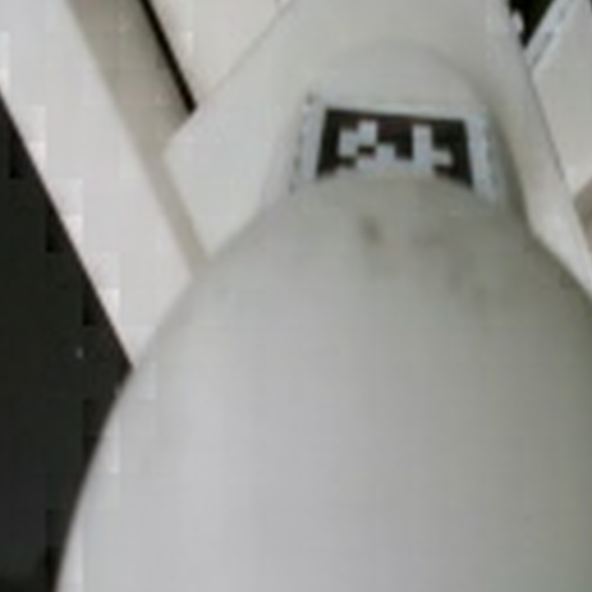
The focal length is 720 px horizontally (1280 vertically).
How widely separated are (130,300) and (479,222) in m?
0.132

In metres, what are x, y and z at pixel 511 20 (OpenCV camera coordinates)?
(0.033, -0.024, 0.109)

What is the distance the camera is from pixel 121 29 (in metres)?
0.169

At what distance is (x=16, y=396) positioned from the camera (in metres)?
0.219

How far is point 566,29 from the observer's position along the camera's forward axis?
0.156 m

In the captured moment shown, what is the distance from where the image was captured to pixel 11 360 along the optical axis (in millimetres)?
216

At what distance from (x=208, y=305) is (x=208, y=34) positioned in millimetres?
116

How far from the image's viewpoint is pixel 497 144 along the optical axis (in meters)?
0.096

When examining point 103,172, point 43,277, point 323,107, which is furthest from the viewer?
point 43,277

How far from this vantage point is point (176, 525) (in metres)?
0.052

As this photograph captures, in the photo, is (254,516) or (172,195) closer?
(254,516)

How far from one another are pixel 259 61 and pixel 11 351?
0.129 m

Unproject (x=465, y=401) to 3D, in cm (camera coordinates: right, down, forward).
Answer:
(1.2, 0.4, 4.9)

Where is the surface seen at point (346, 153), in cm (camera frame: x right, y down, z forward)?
(0.6, -1.0, 9.0)

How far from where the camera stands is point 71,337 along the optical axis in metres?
0.212

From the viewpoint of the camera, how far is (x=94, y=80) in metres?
0.157

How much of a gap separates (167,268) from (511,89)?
85 mm

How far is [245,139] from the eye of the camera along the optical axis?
11.8 cm

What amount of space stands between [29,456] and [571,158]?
0.530 ft

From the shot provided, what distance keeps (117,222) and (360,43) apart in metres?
0.074

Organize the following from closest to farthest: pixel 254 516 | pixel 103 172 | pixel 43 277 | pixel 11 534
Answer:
pixel 254 516
pixel 103 172
pixel 43 277
pixel 11 534

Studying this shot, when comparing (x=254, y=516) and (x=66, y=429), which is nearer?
(x=254, y=516)

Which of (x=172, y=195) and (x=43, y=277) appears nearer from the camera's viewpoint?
(x=172, y=195)
